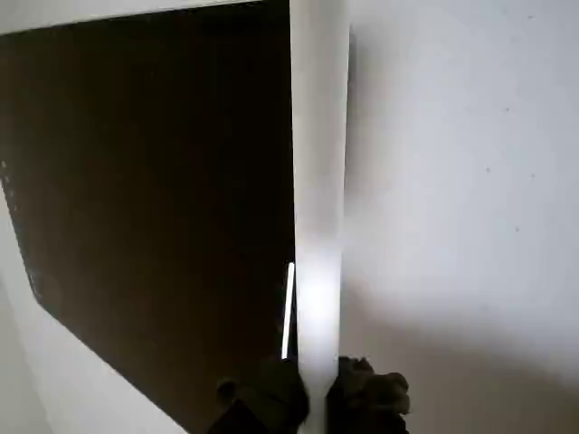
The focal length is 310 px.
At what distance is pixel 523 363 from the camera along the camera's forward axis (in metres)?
0.104

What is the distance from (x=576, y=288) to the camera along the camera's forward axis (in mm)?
89

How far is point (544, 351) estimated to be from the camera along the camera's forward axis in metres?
0.099

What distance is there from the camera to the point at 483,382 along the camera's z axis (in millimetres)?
113

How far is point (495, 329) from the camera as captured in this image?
105mm

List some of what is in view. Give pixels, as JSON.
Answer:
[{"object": "white pen", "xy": [319, 180]}]

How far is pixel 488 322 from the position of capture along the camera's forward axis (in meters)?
0.106

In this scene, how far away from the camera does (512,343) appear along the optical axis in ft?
0.339
